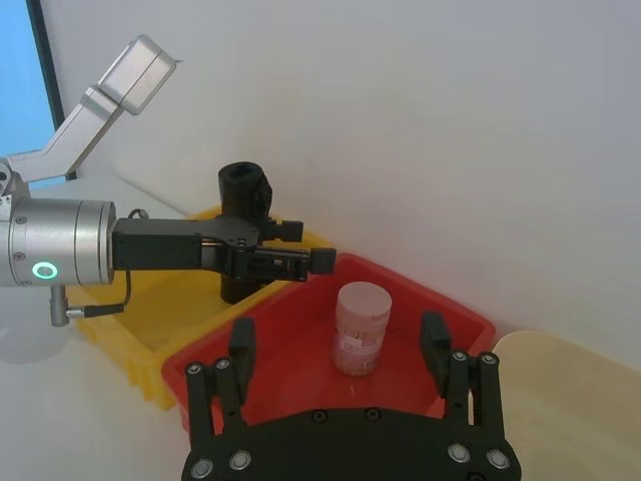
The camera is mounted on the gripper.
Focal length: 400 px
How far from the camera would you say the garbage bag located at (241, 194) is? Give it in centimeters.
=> About 37.3 centimeters.
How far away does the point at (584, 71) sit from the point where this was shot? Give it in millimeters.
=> About 280 millimeters.
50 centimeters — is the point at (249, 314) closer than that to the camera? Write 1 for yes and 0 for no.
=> 1
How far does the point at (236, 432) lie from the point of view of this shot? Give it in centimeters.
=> About 10.9 centimeters.
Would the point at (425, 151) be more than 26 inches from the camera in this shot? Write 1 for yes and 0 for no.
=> 0
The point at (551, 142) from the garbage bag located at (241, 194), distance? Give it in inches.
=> About 10.5 inches.
